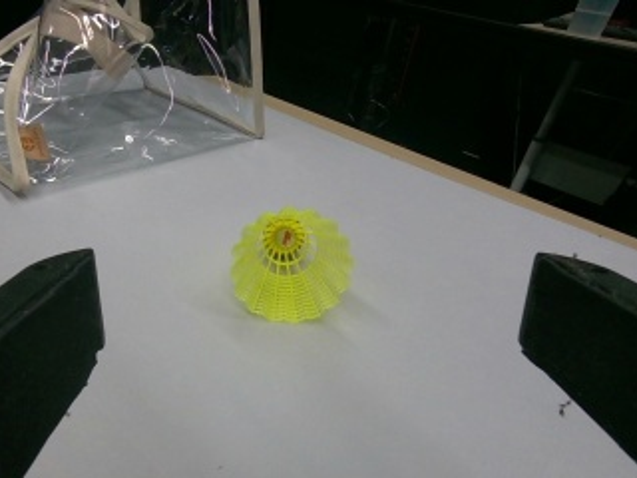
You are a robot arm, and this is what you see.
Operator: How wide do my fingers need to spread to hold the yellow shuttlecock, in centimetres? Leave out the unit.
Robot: 6.3
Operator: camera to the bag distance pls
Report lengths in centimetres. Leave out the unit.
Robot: 42.6
